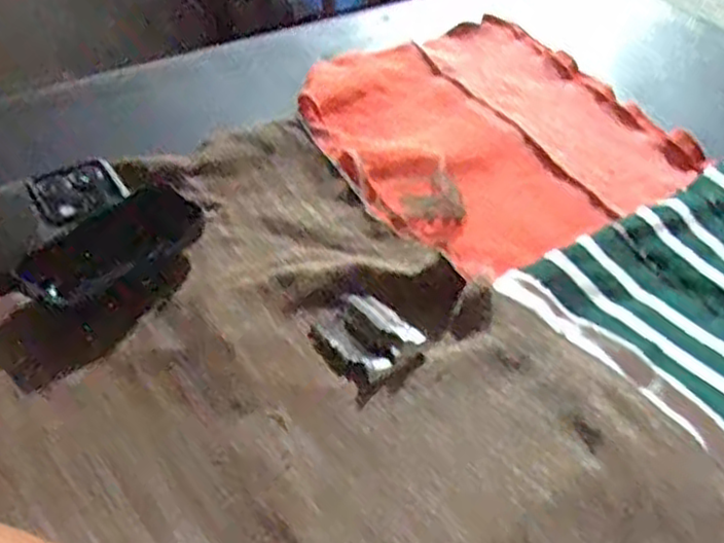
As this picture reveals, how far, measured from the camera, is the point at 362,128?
578mm

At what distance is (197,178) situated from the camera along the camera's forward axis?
50.1cm

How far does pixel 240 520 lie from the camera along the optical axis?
34.0cm

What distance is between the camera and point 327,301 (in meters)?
0.438

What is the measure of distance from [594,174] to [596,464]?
0.837 ft

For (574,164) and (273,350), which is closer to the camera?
(273,350)

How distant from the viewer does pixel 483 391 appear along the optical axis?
1.306 feet

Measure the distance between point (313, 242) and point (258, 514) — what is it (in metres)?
0.187

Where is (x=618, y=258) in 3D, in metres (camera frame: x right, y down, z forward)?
(0.159, -0.008, 0.472)

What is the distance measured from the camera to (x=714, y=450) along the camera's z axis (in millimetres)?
373

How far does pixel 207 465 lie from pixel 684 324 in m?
0.275

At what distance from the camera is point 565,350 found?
41.7cm

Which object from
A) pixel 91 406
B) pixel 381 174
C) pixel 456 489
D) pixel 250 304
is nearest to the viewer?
pixel 456 489

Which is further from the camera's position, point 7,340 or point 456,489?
point 7,340

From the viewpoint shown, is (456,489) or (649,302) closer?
(456,489)

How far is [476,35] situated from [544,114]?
14.3 centimetres

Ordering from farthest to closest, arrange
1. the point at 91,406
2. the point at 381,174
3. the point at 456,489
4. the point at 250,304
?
the point at 381,174, the point at 250,304, the point at 91,406, the point at 456,489

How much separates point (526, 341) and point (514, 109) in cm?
26.3

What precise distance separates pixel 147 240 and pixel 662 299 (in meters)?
0.311

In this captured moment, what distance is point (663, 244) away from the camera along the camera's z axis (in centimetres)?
48.6

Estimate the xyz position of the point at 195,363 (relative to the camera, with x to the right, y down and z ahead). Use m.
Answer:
(-0.089, 0.049, 0.405)

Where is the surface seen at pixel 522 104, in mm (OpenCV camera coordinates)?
(132, -137, 622)

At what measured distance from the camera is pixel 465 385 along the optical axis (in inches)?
15.75
